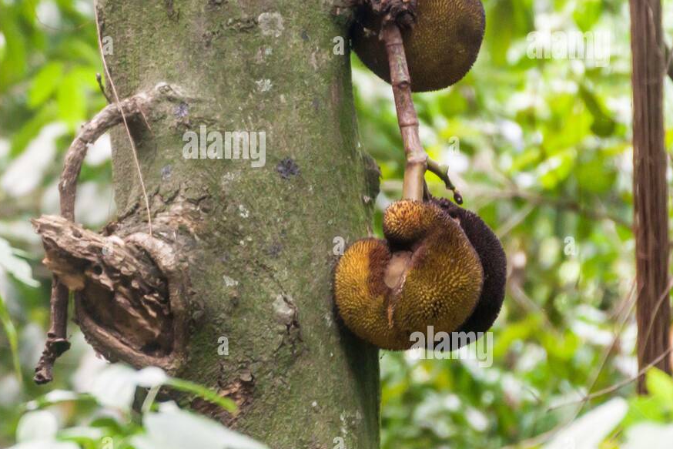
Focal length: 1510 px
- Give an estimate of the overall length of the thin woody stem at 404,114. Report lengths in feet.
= 0.7
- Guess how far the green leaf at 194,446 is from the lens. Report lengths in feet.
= 3.8
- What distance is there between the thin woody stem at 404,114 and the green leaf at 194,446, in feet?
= 2.3
